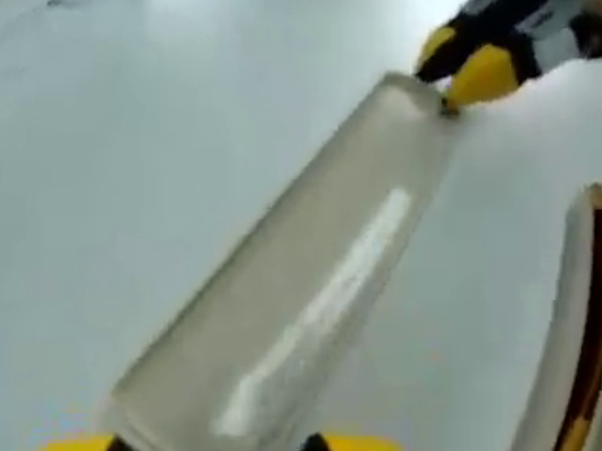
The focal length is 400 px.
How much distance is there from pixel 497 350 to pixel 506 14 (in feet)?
0.69

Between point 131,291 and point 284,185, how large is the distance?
78mm

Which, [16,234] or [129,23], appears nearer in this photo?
[16,234]

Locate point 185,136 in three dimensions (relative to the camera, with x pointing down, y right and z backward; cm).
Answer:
(-4.3, -5.4, -18.0)

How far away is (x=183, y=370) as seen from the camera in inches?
4.76

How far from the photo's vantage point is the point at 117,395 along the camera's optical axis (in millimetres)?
111

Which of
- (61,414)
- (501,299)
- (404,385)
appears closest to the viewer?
(61,414)

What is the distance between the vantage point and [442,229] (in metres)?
0.17

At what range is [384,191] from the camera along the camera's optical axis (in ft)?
0.59

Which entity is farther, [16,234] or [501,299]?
[501,299]

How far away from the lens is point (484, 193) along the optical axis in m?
0.19

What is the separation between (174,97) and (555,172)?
24.0 centimetres

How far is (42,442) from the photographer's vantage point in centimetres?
9.6

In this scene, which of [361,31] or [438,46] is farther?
[361,31]

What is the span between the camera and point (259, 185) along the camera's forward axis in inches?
6.70

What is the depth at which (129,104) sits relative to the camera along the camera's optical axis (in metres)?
0.19

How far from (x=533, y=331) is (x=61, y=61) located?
308 mm

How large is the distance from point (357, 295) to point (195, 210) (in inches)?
2.89

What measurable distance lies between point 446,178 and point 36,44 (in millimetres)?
285

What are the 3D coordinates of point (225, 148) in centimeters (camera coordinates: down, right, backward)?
(-3.6, -3.4, -17.9)

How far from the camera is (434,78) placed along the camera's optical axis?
0.23m

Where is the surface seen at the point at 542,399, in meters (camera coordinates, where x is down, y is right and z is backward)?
(0.069, 0.110, -0.136)

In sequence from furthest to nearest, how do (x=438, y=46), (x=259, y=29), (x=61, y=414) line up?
(x=259, y=29) > (x=438, y=46) > (x=61, y=414)
